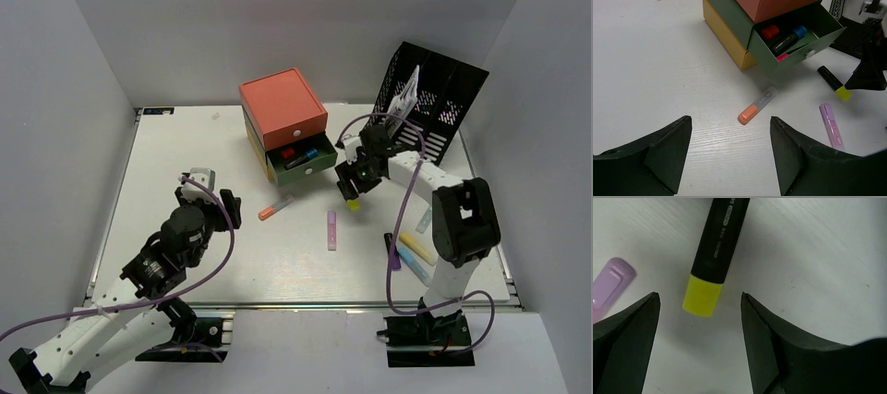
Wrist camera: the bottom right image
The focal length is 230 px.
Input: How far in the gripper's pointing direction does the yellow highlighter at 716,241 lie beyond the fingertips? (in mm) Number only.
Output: 40
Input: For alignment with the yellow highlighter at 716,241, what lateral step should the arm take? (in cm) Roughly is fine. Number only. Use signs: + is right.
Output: 1
